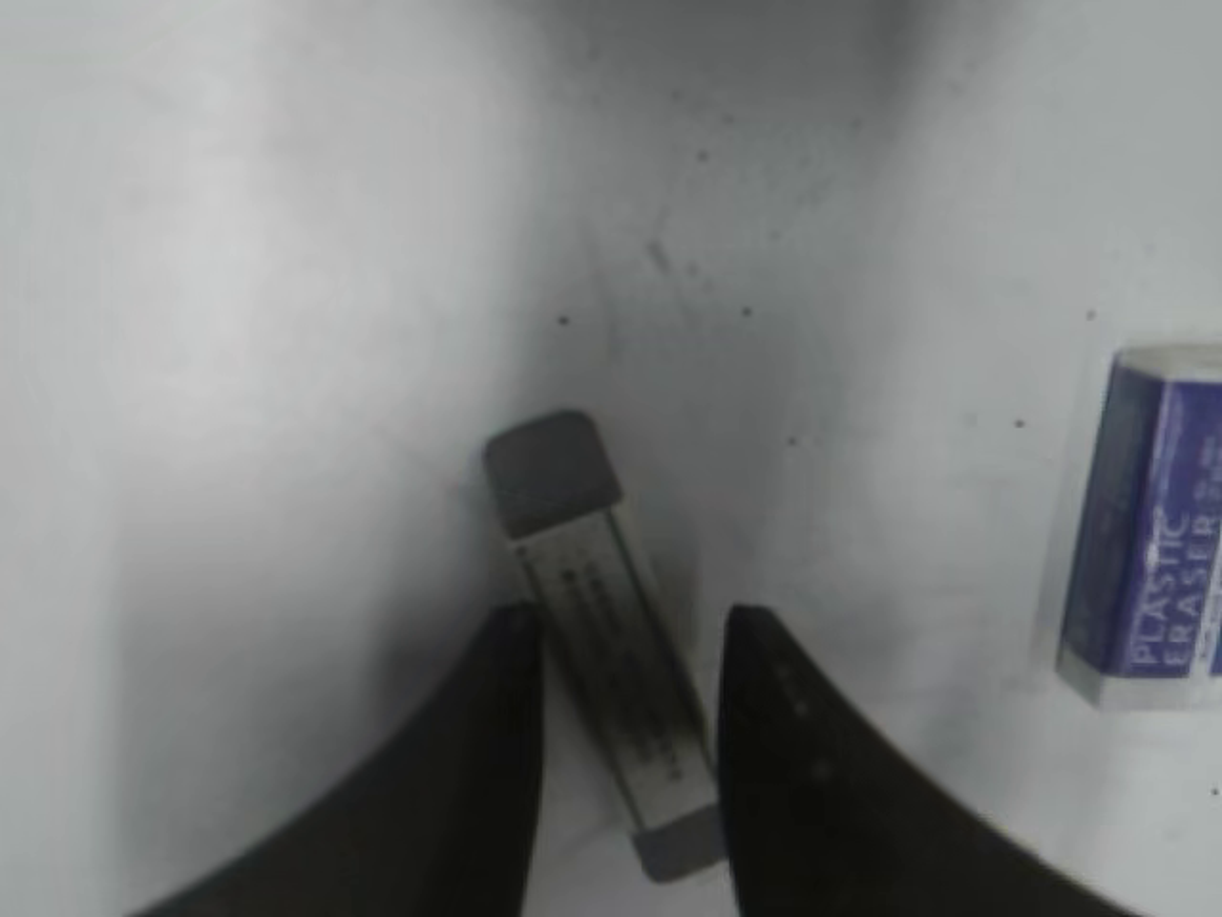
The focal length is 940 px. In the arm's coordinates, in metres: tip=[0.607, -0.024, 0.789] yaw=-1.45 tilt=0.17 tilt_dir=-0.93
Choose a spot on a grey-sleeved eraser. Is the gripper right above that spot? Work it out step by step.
Grey-sleeved eraser: at (602, 640)
Going straight down, the gripper lands at: (623, 668)
Gap right in the image ≈ -0.003 m
Gap up in the image ≈ 0.004 m
Image right, in the arm's axes = (cos(yaw), sin(yaw)) = (cos(-1.45), sin(-1.45)) = (0.121, -0.993)
Image up, in the arm's axes = (-sin(yaw), cos(yaw)) = (0.993, 0.121)
Move = gap right × image right + gap up × image up = -0.003 × (0.121, -0.993) + 0.004 × (0.993, 0.121) = (0.004, 0.003) m
Goal = tip + move = (0.607, -0.024) + (0.004, 0.003) = (0.611, -0.021) m
Length of the move = √(0.004² + 0.003²) = 0.005 m
Lined up (within 0.02 m)? 0.005 < 0.02, so yes
